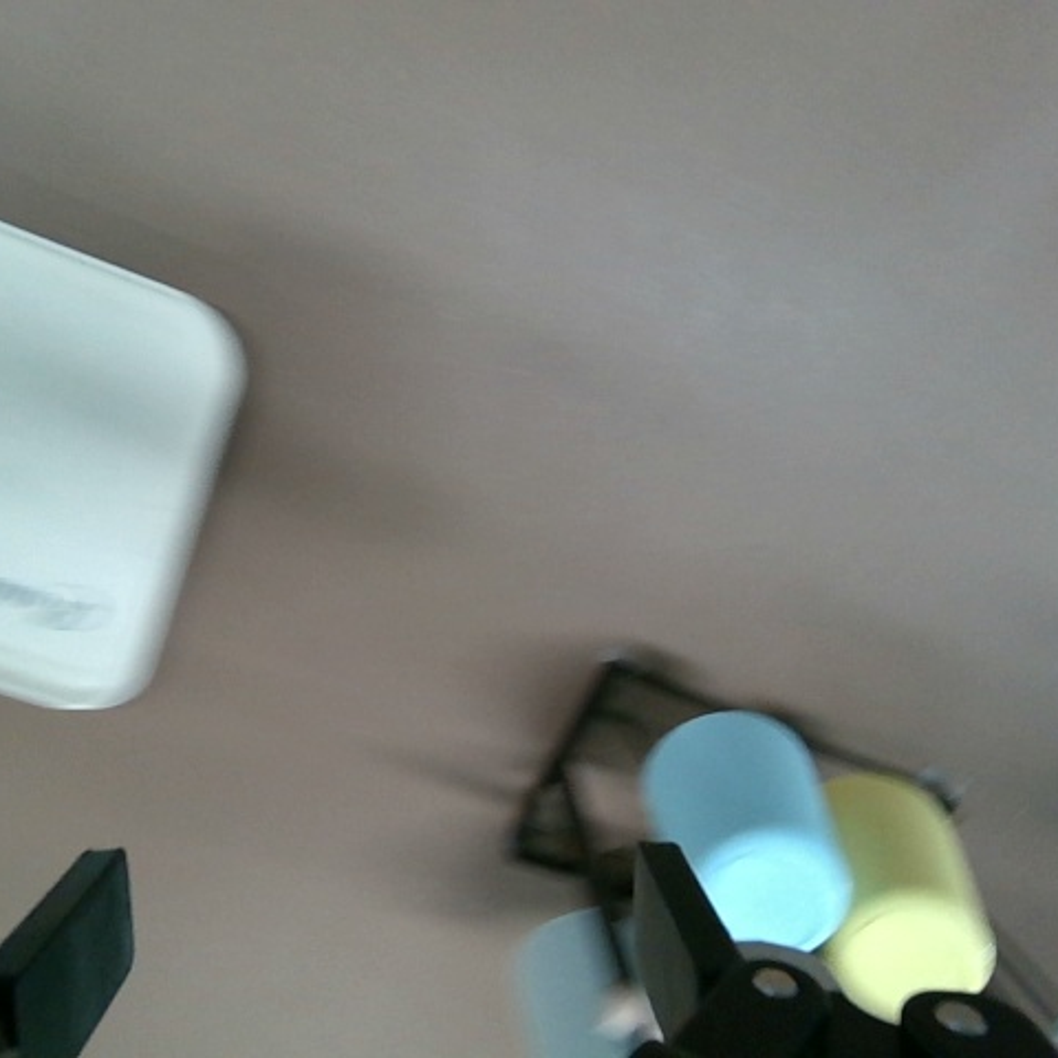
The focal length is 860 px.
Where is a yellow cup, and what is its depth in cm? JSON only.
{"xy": [915, 935], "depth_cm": 33.8}
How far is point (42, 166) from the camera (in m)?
0.363
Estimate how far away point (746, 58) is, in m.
0.364
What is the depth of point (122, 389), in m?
0.395
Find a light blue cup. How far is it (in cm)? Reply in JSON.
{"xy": [730, 783], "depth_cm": 34.6}
